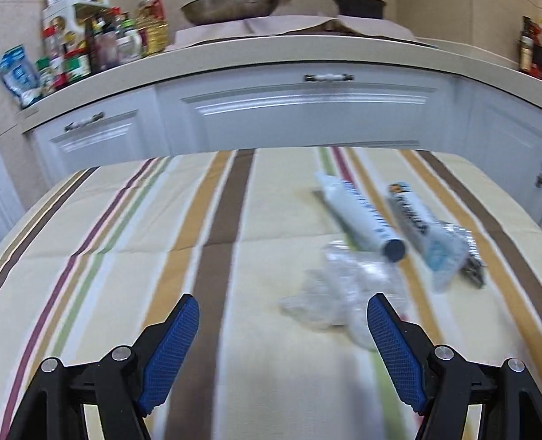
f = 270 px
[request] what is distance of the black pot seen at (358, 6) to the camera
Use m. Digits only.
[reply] 0.652
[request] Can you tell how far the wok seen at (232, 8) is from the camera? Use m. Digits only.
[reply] 0.582
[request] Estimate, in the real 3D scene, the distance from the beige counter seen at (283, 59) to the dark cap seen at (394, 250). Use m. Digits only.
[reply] 0.499
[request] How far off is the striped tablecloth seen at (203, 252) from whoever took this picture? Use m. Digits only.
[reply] 0.237
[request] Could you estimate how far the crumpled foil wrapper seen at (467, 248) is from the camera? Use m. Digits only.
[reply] 0.170
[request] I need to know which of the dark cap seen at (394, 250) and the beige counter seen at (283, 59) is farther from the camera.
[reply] beige counter
